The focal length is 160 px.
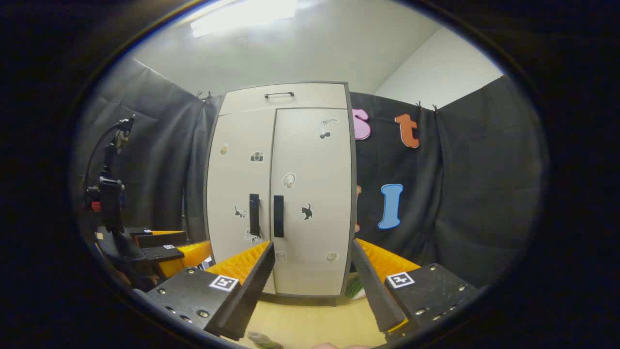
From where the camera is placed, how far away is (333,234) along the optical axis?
1.506 feet

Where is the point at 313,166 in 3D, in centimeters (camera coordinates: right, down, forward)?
(1.0, -4.0, 48.5)

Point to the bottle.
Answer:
(264, 340)

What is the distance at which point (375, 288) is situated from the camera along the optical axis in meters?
0.068

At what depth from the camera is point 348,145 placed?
494mm

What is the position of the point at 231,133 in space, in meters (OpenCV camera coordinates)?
(-0.294, -0.192, 0.505)

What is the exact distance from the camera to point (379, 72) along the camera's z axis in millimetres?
1646

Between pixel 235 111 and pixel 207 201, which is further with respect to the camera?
pixel 235 111

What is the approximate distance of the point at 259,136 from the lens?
1.645ft

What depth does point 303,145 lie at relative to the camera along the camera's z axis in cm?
49.5

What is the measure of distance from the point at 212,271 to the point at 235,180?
44.8 centimetres

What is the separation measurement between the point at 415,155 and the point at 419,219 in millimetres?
491

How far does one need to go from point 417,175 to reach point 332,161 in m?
0.742

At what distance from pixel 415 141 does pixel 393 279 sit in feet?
3.656

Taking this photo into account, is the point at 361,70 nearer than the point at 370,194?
No

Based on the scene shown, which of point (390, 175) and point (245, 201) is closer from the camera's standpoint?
point (245, 201)

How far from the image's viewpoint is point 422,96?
106.8 cm

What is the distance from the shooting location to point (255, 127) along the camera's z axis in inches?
19.97
